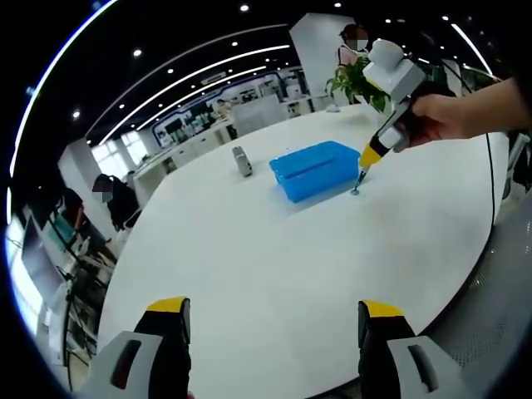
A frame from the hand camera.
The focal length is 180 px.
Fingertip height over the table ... 8.3 cm
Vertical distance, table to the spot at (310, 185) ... 2.5 cm
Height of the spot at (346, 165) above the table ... 3.8 cm
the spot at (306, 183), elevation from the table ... 3.3 cm
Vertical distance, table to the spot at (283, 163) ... 3.9 cm
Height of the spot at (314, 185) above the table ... 2.1 cm
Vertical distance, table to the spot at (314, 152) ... 3.6 cm
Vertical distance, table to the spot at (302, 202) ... 0.0 cm
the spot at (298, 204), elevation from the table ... 0.0 cm
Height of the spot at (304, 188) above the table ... 2.6 cm
